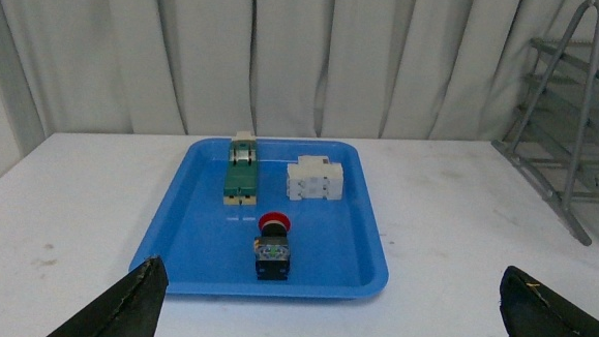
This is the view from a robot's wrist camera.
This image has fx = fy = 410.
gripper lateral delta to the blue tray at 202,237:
left 11.5 cm
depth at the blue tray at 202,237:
51.5 cm
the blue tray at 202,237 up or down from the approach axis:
down
